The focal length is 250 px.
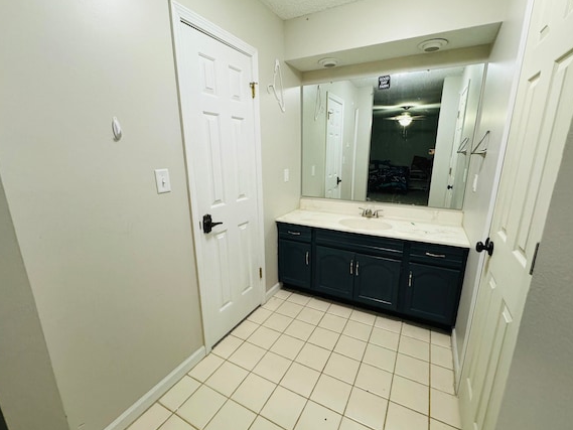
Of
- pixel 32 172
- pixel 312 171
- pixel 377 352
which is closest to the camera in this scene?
pixel 32 172

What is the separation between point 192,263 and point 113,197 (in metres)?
0.62

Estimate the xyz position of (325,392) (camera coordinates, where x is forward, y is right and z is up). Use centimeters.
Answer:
(149, 24, -106)

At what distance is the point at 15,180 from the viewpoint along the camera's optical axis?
2.93ft

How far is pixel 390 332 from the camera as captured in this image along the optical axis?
1967mm

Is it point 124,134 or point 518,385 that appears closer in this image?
point 518,385

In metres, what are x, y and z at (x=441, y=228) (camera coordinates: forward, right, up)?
(2.05, 1.31, -0.11)

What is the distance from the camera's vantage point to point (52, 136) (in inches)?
38.0

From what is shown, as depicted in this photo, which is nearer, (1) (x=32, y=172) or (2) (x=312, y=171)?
(1) (x=32, y=172)

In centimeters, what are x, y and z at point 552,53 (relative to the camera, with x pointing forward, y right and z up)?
(72, 80, 48)

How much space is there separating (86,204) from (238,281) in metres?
1.21

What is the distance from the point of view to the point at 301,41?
2.09 metres

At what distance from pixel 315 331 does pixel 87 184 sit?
1.78m

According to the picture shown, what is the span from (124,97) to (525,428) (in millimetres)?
1846

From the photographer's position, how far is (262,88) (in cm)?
202

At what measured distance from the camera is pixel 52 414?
2.87 ft

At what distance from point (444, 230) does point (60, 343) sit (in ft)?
8.07

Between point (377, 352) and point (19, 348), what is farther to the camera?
point (377, 352)

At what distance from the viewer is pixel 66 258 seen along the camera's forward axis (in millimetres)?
1043

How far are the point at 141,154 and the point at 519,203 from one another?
5.30 feet

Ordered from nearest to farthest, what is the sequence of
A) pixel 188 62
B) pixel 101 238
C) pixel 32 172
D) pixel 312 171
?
pixel 32 172 → pixel 101 238 → pixel 188 62 → pixel 312 171

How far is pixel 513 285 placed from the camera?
826 mm

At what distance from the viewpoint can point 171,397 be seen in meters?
1.50
